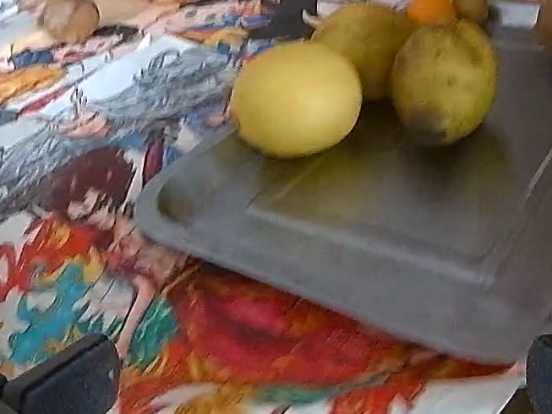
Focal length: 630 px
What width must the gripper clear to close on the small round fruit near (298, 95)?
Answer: around 2.4 in
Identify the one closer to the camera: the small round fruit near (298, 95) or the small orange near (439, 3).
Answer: the small round fruit
